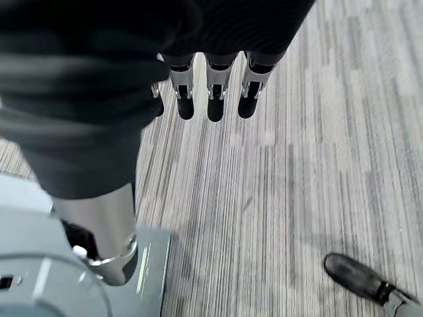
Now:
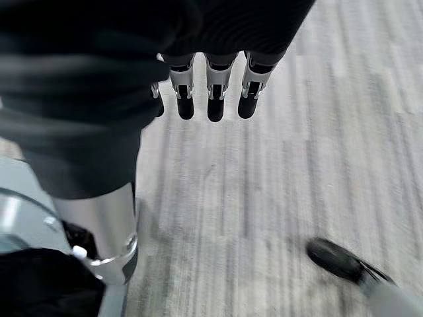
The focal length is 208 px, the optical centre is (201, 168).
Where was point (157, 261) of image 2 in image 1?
[191, 306]
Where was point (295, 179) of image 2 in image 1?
[351, 219]
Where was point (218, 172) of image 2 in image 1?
[257, 206]
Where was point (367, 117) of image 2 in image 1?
out of view
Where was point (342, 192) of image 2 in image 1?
[412, 238]
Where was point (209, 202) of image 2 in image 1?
[247, 241]
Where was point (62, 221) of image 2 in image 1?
on the gripper
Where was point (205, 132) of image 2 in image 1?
[241, 160]
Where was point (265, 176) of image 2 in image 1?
[314, 214]
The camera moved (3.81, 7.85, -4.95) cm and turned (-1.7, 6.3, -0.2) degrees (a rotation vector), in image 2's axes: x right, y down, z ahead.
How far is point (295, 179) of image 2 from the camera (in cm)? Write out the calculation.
Match in image 1: (351, 219)
Lens distortion: small
Corrected for the turn = (351, 219) rotated by (1.7, -6.3, 0.2) degrees = (318, 210)
Shift in y = 210 - 179 = 31 px
Pixels from centre = 210 - 168 = 42 px
Depth = (focal length * move down - pixels from centre * move ahead) / shift = (208 * 7.85 - 42 * (-4.95)) / 31 = (1632.8 - (-207.9)) / 31 = 1840.7 / 31 = 59.4 cm
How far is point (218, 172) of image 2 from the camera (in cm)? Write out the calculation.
Match in image 1: (257, 206)
Lens distortion: small
Corrected for the turn = (257, 206) rotated by (1.7, -6.3, 0.2) degrees = (233, 199)
Shift in y = 199 - 172 = 27 px
Pixels from centre = 199 - 168 = 31 px
Depth = (focal length * move down - pixels from centre * move ahead) / shift = (208 * 7.85 - 31 * (-4.95)) / 27 = (1632.8 - (-153.45)) / 27 = 1786.25 / 27 = 66.2 cm
